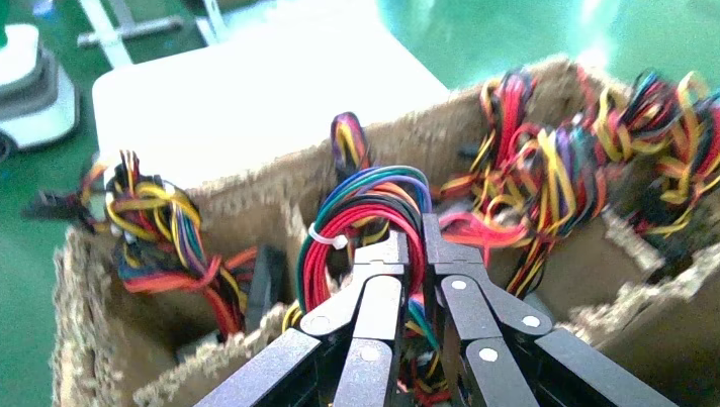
**Tell me the distance from the camera to the spot at pixel (x=452, y=229).
a) 0.53 m
b) 0.25 m**
b)

**Please report the distance between the lens and the spot at pixel (x=181, y=197).
a) 0.24 m
b) 0.61 m
c) 0.15 m
d) 0.38 m**
a)

**So how far away from us is the spot at pixel (x=273, y=16) in this picture?
a) 3.58 m
b) 0.60 m
c) 1.97 m
d) 1.09 m**
c)

**distance the spot at pixel (x=686, y=48) and the spot at pixel (x=273, y=16)
a) 0.97 m
b) 0.53 m
c) 1.79 m**
c)

**distance from camera to the spot at pixel (x=436, y=57)?
a) 1.98 m
b) 2.82 m
c) 1.39 m**
a)

